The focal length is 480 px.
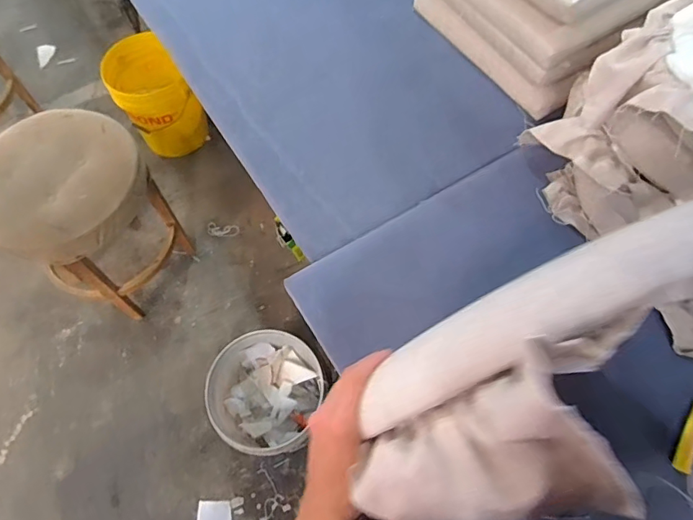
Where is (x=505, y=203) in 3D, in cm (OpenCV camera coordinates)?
(31.5, -11.2, 96.3)

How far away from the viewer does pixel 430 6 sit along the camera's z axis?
1.17 m

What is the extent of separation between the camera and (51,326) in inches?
64.80

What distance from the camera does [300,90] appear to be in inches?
43.52

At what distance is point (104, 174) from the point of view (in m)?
1.24

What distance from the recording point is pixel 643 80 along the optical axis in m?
0.75

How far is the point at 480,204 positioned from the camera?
96.6cm

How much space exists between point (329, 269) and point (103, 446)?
3.469 feet

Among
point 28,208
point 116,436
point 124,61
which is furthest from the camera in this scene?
point 124,61

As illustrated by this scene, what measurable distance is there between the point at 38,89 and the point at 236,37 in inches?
59.09

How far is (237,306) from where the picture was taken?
5.449ft

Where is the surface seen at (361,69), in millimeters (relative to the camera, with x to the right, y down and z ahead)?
(34, -450, 1131)

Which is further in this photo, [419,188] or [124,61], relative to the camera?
[124,61]

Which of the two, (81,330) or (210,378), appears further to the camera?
(81,330)

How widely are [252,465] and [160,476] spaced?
27.8 cm

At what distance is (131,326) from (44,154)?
0.66 m

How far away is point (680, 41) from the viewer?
2.390 feet

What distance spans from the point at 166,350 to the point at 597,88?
144.4 cm

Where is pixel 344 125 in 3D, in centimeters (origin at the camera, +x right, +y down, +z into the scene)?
(-0.6, -29.6, 105.6)

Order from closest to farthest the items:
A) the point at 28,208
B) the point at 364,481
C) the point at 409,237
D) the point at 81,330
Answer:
1. the point at 364,481
2. the point at 409,237
3. the point at 28,208
4. the point at 81,330

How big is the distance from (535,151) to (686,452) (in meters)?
0.58

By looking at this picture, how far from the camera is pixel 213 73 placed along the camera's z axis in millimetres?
1154

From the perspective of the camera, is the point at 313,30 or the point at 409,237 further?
the point at 313,30
